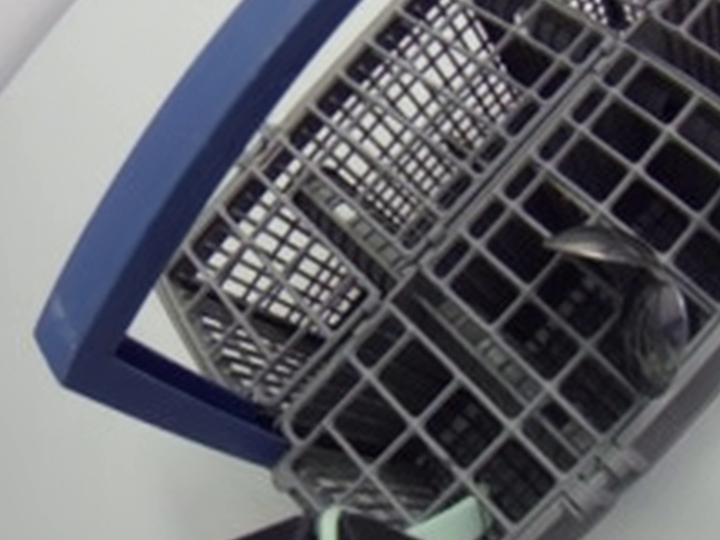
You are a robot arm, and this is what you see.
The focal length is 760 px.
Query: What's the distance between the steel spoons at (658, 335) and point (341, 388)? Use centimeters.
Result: 8.5 centimeters
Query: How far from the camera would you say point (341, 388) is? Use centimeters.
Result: 20.2 centimeters
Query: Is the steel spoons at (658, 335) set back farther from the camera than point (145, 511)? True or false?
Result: false
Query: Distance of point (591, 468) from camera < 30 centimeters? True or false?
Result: true
